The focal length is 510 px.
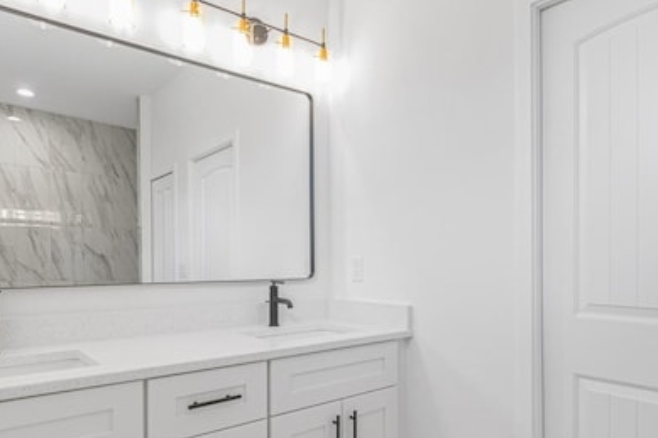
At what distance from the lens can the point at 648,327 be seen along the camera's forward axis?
4.50ft

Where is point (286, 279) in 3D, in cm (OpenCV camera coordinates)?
(-19, 29, 233)

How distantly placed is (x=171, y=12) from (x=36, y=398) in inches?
60.0

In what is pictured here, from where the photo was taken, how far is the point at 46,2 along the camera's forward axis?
5.87 feet

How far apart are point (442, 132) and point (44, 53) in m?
1.41

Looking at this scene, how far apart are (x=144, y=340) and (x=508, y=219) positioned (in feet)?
4.46

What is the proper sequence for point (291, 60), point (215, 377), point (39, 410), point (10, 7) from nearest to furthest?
point (39, 410), point (215, 377), point (10, 7), point (291, 60)

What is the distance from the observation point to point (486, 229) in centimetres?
178

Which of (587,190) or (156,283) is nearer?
(587,190)

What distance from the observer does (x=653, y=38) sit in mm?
1431

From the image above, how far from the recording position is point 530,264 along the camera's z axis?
162 centimetres

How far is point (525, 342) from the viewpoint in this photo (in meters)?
1.61

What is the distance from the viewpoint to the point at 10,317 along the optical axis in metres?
1.69

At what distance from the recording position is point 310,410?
1697 mm

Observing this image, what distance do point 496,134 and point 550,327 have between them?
2.25ft

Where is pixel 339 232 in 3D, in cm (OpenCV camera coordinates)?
(6, 7, 243)

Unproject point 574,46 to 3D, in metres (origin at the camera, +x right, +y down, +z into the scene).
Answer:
(0.78, -0.54, 1.62)

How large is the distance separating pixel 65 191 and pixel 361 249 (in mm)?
1175

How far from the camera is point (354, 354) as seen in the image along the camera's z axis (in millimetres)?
1860

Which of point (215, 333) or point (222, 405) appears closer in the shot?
point (222, 405)

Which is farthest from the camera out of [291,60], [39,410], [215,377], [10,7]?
[291,60]

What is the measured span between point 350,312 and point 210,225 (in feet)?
2.36

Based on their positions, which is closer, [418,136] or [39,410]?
[39,410]
